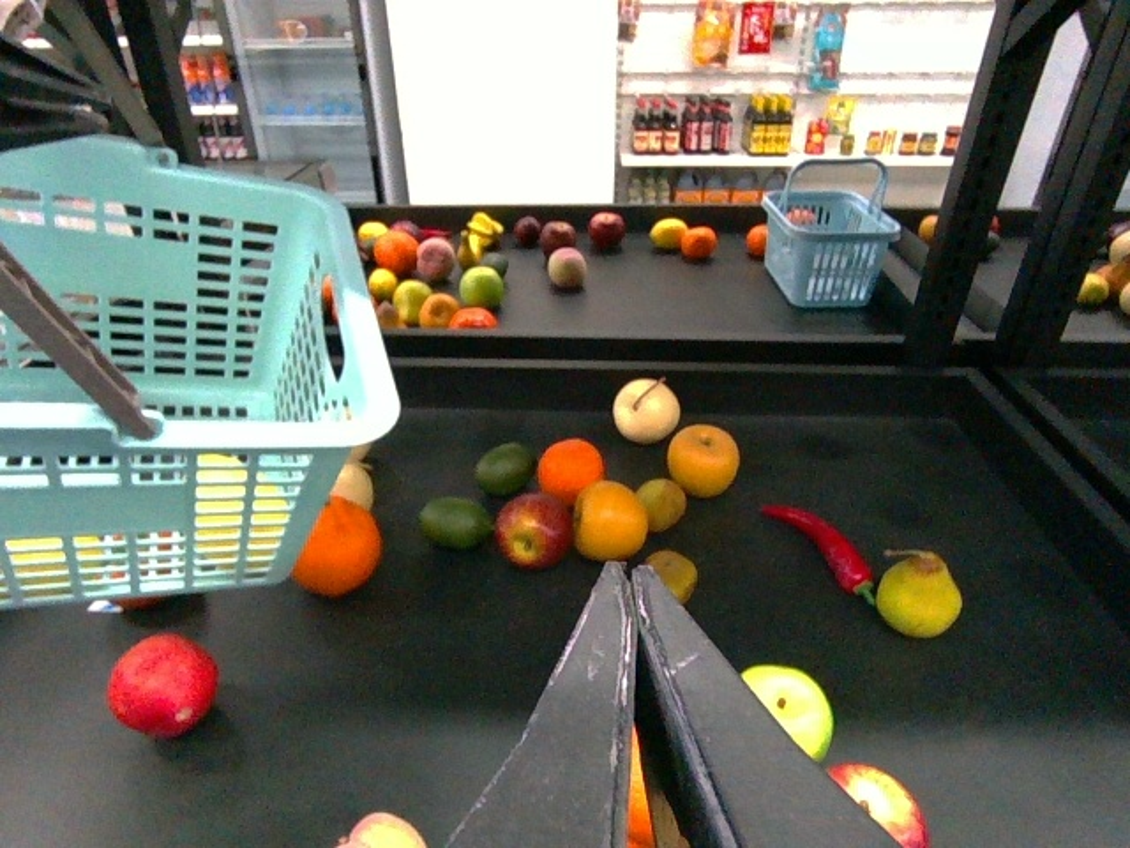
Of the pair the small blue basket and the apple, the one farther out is the small blue basket.
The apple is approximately eight centimetres in width.
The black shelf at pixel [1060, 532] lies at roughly seventy-eight centimetres from the camera.
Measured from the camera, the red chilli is seventy-four centimetres away.
